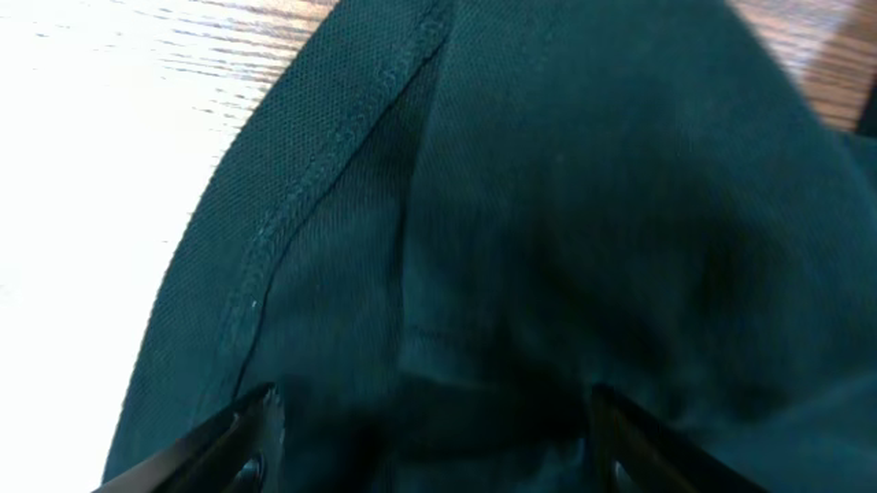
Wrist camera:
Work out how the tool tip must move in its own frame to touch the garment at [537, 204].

Right: 24 mm, up: 36 mm, forward: 27 mm.

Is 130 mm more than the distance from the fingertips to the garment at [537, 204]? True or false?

True.

